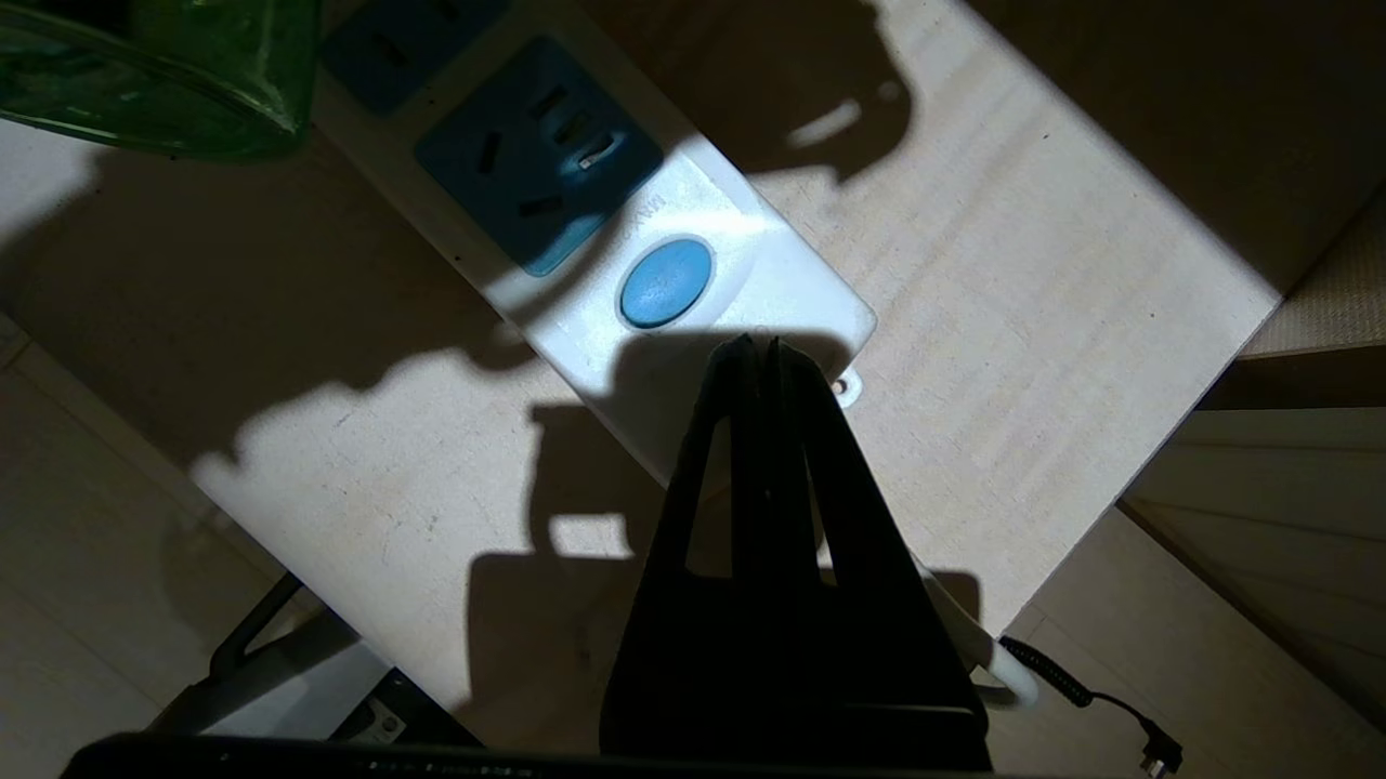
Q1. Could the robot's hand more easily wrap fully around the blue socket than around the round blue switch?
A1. no

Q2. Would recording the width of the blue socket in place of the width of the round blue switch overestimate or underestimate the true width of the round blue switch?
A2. overestimate

